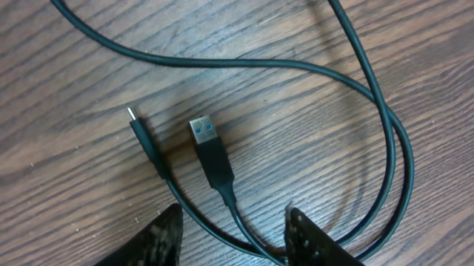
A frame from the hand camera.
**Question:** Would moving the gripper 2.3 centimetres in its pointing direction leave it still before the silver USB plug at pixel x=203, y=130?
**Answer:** Yes.

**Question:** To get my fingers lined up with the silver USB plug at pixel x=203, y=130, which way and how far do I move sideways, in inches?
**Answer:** Around 0.7 inches left.

